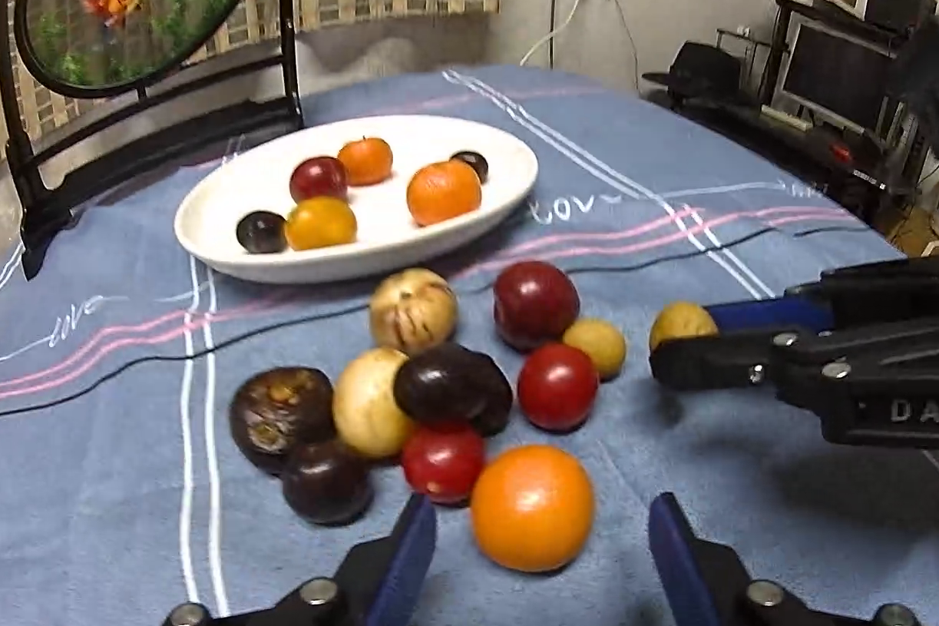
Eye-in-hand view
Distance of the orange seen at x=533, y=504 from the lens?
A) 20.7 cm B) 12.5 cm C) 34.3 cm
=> B
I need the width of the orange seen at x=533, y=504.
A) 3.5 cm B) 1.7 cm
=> A
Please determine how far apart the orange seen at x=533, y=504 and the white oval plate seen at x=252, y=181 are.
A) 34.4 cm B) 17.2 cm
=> A
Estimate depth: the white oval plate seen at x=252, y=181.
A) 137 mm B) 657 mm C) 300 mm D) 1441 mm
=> C
